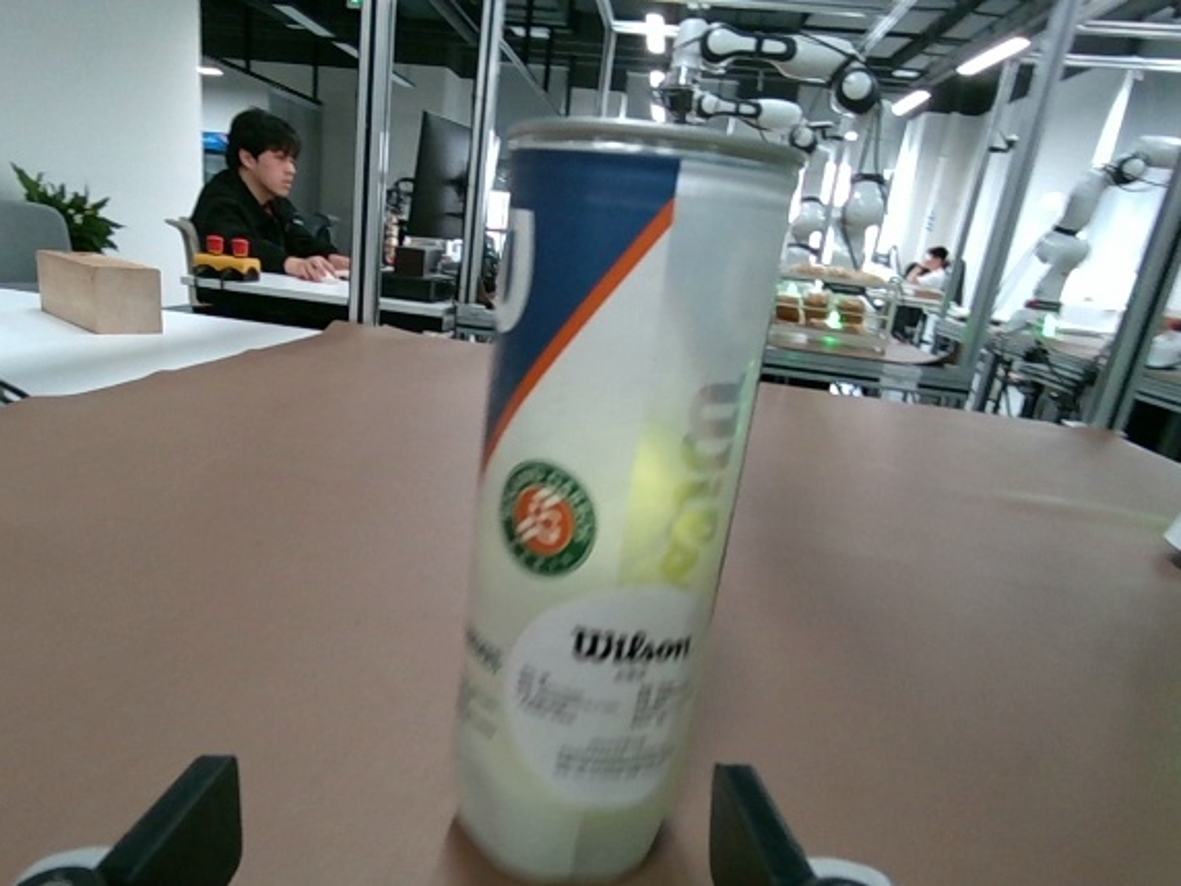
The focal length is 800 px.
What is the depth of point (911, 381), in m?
1.761
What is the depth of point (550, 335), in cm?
18.6
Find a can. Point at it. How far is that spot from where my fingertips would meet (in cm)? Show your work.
Where the fingertips would meet: at (476, 807), depth ≈ 16.4 cm
Can: at (612, 476), depth ≈ 19.3 cm
Forward = object depth − fingertip depth = 19.3 − 16.4 = 2.9 cm
Right of the fingertips ≈ 3.1 cm
Down from the fingertips ≈ -6.9 cm
Distance = √(forward² + right² + down²) = √(2.9² + 3.1² + (-6.9)²) = 8.1 cm
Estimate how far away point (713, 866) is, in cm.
14.6
